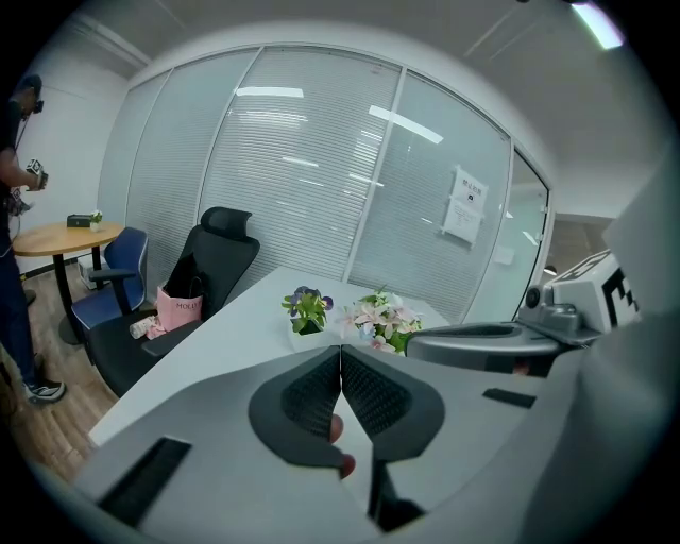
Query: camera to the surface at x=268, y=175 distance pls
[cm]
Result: 84.1 cm
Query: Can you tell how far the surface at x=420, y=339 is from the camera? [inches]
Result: 3.9 in
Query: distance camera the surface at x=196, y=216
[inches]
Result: 33.5 in
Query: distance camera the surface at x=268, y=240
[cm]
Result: 92.9 cm
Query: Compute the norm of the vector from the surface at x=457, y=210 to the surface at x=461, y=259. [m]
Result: 0.359 m
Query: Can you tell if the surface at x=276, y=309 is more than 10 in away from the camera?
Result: yes
